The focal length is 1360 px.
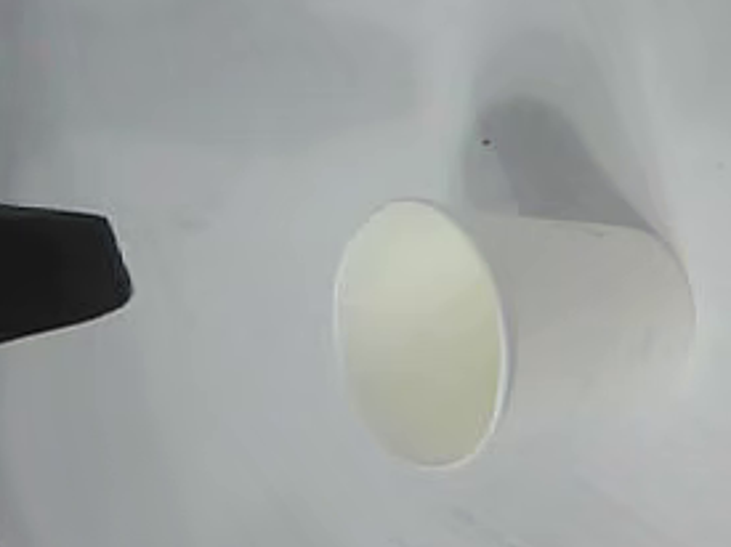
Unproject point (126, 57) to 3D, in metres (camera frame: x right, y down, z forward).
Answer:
(-0.105, -0.096, 0.639)

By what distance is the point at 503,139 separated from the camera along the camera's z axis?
432 mm

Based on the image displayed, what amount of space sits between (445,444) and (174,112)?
0.30m

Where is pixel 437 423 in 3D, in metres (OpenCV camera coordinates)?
(0.018, 0.039, 0.353)

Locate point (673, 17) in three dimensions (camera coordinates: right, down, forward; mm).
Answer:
(85, -71, 374)

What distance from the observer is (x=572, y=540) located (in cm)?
41.0

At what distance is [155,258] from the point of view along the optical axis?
62.7 cm

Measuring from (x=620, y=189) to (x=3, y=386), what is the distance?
47.5 cm

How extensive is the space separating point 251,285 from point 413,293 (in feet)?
0.65

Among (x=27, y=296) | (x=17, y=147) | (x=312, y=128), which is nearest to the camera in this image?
(x=27, y=296)

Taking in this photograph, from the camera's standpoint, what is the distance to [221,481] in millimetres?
588

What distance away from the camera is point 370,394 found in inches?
14.37

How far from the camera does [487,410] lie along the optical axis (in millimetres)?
353

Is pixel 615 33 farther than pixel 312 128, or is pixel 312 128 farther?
pixel 312 128

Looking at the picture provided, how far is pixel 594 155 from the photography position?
1.310 feet

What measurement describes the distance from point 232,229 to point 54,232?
26.1cm

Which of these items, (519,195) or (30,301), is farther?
(519,195)

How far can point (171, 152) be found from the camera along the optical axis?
2.004 ft

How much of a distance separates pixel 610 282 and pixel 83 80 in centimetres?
39.4

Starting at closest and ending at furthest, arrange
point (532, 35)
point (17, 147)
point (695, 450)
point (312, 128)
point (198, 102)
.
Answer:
point (695, 450) < point (532, 35) < point (312, 128) < point (198, 102) < point (17, 147)

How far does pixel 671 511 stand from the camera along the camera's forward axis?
37.6cm

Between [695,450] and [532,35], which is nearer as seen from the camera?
[695,450]
